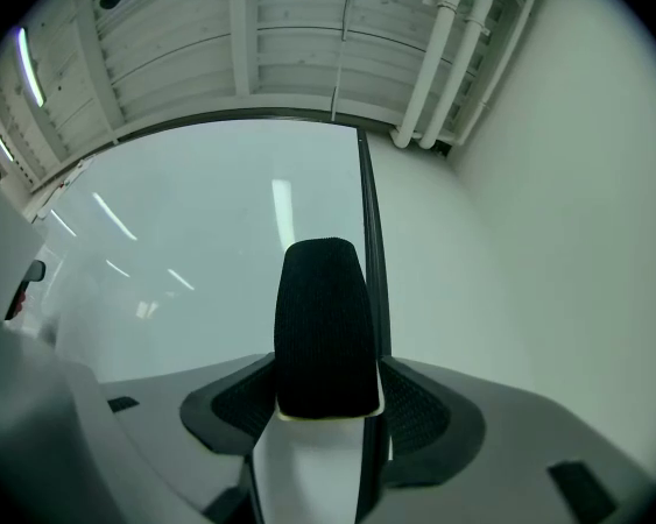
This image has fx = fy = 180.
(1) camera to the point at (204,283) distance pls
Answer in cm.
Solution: around 14.5 cm
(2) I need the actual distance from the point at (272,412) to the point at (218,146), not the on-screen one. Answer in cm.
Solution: around 40.8 cm
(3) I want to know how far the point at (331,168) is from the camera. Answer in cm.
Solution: around 25.8 cm
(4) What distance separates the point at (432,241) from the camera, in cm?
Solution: around 68.6 cm
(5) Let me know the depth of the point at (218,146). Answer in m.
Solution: around 0.272 m
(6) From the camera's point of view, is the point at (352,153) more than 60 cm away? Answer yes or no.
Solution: no
